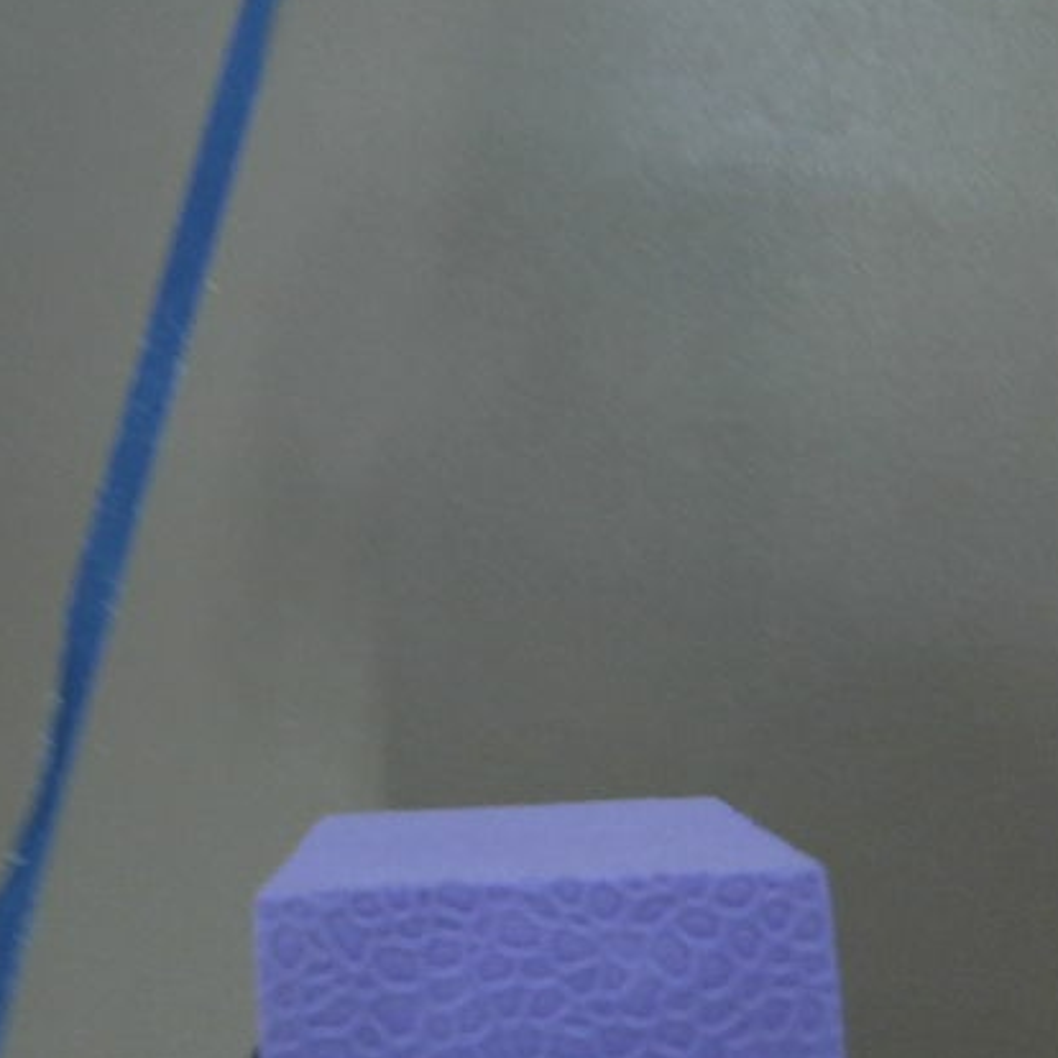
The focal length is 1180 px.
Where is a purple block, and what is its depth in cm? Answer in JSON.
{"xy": [405, 980], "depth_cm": 12.6}
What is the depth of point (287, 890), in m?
0.131
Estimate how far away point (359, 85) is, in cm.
27.3
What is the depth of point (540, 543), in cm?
24.4
